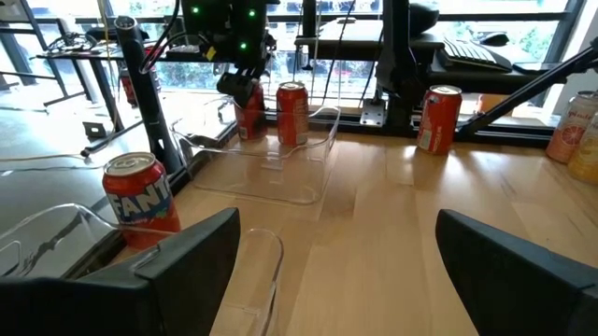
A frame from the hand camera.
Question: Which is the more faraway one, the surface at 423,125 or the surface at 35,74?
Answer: the surface at 35,74

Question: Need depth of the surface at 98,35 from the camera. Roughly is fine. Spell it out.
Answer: two hundred forty centimetres

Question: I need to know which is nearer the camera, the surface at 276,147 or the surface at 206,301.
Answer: the surface at 206,301

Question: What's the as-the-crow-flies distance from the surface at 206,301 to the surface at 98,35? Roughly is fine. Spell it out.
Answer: three hundred three centimetres

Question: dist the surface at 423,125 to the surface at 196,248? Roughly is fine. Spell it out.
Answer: fifty-seven centimetres

